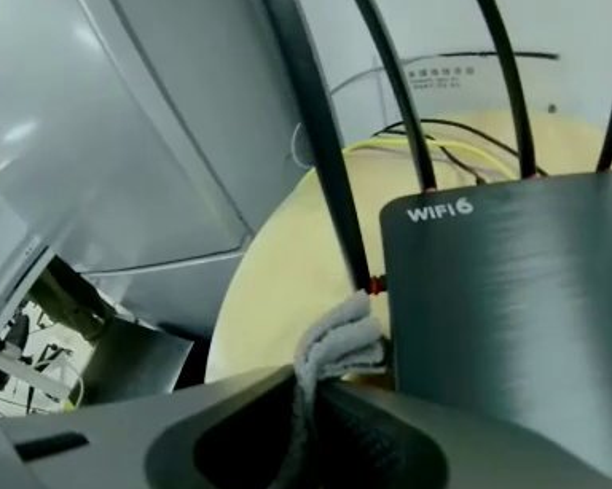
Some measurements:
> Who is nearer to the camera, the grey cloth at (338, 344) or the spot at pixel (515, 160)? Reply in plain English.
Between the grey cloth at (338, 344) and the spot at pixel (515, 160), the one closer to the camera is the grey cloth at (338, 344).
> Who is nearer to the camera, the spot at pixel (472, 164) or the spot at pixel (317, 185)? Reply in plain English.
Between the spot at pixel (472, 164) and the spot at pixel (317, 185), the one closer to the camera is the spot at pixel (472, 164).
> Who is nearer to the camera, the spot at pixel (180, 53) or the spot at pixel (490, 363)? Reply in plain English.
Between the spot at pixel (180, 53) and the spot at pixel (490, 363), the one closer to the camera is the spot at pixel (490, 363).
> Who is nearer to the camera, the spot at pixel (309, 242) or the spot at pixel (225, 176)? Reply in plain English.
Between the spot at pixel (309, 242) and the spot at pixel (225, 176), the one closer to the camera is the spot at pixel (309, 242).
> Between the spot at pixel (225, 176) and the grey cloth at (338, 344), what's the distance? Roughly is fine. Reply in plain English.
A string stretched from the spot at pixel (225, 176) to the grey cloth at (338, 344) would measure 0.28 m.
